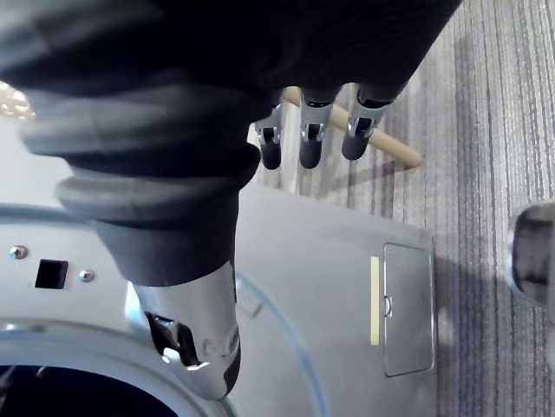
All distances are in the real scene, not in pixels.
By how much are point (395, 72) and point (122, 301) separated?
0.185 m

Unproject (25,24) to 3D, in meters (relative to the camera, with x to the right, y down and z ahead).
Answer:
(-0.032, -0.025, 0.033)

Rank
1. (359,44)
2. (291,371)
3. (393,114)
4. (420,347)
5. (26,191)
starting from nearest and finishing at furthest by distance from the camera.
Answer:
(359,44)
(26,191)
(291,371)
(420,347)
(393,114)

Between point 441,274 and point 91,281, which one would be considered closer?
point 91,281

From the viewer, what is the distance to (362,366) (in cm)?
26.6

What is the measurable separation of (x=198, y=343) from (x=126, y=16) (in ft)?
0.268

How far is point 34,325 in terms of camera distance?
14.3 centimetres

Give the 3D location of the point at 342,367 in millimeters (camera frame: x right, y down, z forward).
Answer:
(67, 143, 252)

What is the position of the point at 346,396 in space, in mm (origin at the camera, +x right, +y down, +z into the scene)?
(70, 170, 250)

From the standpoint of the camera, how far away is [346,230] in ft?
0.935

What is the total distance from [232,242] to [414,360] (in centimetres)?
34.4

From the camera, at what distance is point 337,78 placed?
0.236 ft

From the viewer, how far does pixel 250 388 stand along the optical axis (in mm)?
201

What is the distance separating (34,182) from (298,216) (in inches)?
7.58

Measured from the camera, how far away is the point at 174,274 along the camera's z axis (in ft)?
0.224

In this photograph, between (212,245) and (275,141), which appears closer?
(212,245)

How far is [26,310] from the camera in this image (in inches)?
5.61

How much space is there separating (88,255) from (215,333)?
0.389 feet

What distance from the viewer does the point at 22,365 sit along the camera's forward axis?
0.453 feet

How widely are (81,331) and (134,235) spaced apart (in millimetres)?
138

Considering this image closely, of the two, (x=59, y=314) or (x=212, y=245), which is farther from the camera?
(x=59, y=314)

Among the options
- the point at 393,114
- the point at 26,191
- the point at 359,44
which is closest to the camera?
the point at 359,44

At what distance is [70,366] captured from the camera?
0.489 feet
